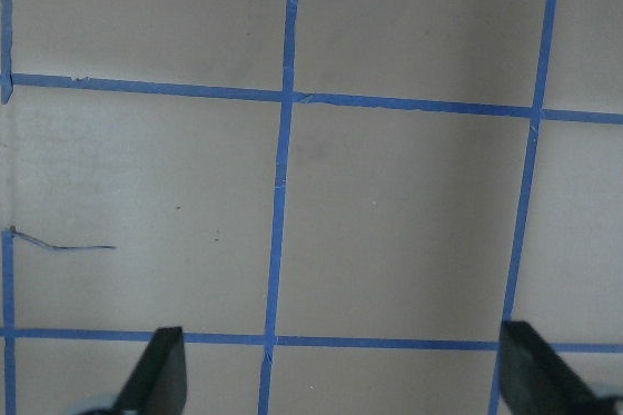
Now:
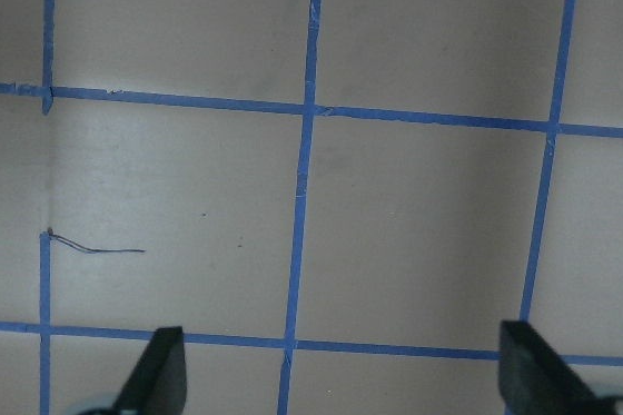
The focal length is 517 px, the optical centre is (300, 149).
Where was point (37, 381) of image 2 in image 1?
[2, 387]
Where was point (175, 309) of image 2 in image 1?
[149, 308]
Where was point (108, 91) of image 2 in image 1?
[73, 79]
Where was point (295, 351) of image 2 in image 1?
[276, 347]
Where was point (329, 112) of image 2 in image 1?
[309, 99]
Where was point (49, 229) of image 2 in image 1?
[12, 226]
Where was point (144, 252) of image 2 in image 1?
[114, 248]
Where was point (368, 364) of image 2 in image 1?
[351, 358]
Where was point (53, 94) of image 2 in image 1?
[13, 81]
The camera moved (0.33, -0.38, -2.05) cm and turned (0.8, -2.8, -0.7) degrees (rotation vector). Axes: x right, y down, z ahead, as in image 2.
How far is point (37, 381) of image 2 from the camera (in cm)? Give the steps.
Same point in image 1: (2, 387)
Lens distortion: small
With the camera's turn undone = (2, 387) rotated by (-0.8, 2.8, 0.7) degrees = (30, 386)
Disparity in x = 30 - 37 = -7 px, too small to triangulate
Depth ≈ 52.6 cm
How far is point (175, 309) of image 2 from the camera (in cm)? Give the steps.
Same point in image 1: (149, 308)
Lens distortion: small
With the camera's turn undone = (149, 308) rotated by (-0.8, 2.8, 0.7) degrees = (174, 312)
Disparity in y = 312 - 309 = 3 px, too small to triangulate
Depth ≈ 51.8 cm
